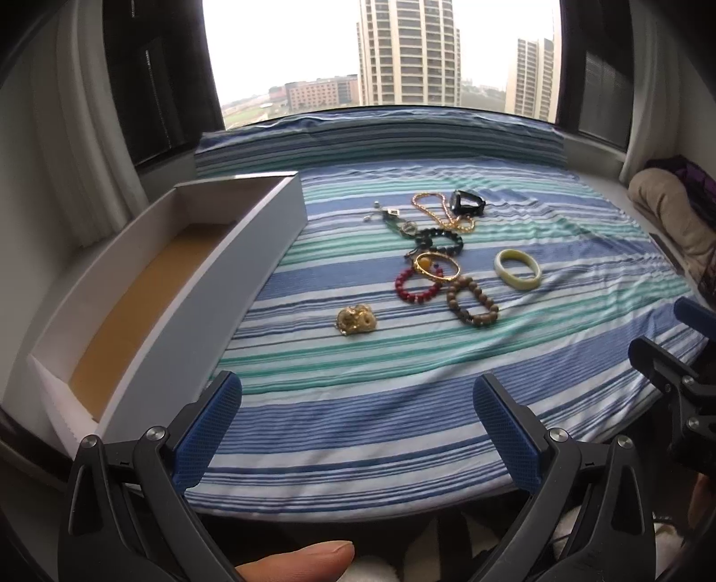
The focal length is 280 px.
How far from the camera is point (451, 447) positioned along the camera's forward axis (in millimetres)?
215

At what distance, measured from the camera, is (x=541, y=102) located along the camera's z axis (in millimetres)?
713

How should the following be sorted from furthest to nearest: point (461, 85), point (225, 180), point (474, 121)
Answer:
point (461, 85)
point (474, 121)
point (225, 180)

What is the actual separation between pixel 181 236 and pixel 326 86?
64.1 cm

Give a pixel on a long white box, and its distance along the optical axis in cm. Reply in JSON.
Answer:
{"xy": [188, 287], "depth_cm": 24.3}

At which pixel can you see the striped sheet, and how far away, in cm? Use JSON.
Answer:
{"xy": [403, 403], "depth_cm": 25.1}

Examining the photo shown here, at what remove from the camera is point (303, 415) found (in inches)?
9.77

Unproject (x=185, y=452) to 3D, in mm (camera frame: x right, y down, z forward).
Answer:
(-52, 48, 62)

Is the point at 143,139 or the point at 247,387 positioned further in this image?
the point at 143,139

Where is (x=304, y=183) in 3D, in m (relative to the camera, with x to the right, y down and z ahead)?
(-0.123, -0.272, 0.619)

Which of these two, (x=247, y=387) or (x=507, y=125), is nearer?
(x=247, y=387)

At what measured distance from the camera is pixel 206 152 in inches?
24.92

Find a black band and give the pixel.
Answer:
(468,203)

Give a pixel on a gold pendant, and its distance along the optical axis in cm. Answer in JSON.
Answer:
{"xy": [356, 320], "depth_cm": 31.6}

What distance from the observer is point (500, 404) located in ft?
0.280

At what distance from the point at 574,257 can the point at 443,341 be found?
329mm

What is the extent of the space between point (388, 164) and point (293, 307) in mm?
510

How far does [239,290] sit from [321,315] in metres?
0.109

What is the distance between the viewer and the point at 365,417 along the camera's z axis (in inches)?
9.59

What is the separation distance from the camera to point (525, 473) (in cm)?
6.2

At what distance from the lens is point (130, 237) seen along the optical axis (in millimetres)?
392
